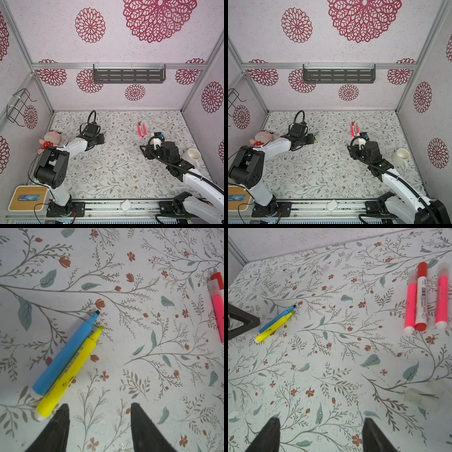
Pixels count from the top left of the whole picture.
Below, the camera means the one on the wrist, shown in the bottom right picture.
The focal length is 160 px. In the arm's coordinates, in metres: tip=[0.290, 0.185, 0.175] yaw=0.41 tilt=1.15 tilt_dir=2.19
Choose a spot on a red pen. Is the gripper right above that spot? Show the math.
Red pen: pixel (421, 298)
Spot straight below the gripper: (369, 444)
Gap right in the picture ≈ 0.130 m
Gap up in the picture ≈ 0.194 m
Picture right, in the arm's axes = (cos(yaw), sin(yaw)) = (cos(0.41), sin(0.41)) = (0.917, 0.399)
Picture up, in the arm's axes = (-sin(yaw), cos(yaw)) = (-0.399, 0.917)
Move = gap right × picture right + gap up × picture up = 0.130 × (0.917, 0.399) + 0.194 × (-0.399, 0.917) = (0.042, 0.230) m
Goal = tip + move = (0.290, 0.185) + (0.042, 0.230) = (0.332, 0.415) m
Length of the move = √(0.042² + 0.230²) = 0.234 m
Lined up (within 0.02 m)? 0.234 ≥ 0.02, so no
